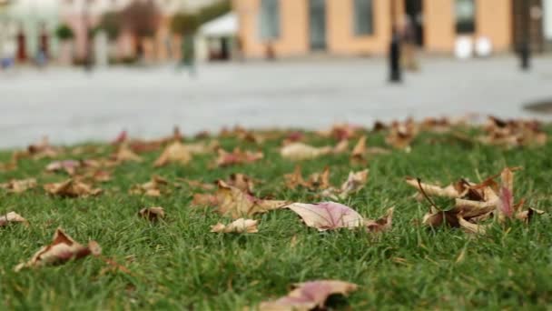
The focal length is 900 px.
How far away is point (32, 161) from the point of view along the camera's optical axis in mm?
5379

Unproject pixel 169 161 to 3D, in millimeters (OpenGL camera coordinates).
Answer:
(-564, -31, -4738)

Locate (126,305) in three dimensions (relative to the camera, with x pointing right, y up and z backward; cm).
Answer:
(-31, -31, -184)

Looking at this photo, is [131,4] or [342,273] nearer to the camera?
[342,273]

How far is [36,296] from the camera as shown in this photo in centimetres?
187

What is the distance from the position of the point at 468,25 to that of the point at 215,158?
36.3 m

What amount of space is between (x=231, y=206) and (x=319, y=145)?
2.73 m

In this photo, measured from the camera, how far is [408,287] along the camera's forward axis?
188cm

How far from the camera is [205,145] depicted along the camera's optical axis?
5.87m

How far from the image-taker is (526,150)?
14.2 ft

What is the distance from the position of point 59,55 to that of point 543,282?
2591 inches

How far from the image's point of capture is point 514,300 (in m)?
1.75

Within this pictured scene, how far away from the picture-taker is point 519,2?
38000mm

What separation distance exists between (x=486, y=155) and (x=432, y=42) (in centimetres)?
3633

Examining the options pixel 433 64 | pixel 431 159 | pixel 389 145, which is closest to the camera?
pixel 431 159

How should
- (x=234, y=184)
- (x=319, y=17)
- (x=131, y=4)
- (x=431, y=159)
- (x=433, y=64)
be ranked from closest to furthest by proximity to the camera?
(x=234, y=184)
(x=431, y=159)
(x=433, y=64)
(x=319, y=17)
(x=131, y=4)

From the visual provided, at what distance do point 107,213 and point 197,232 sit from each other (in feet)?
1.74

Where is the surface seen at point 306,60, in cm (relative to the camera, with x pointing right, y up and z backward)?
(146, 455, -4300)

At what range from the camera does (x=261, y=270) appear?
2.01 meters

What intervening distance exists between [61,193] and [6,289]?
1.52 m

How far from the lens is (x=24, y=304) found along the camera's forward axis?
179cm

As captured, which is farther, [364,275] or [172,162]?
[172,162]

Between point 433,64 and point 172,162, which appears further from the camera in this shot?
point 433,64
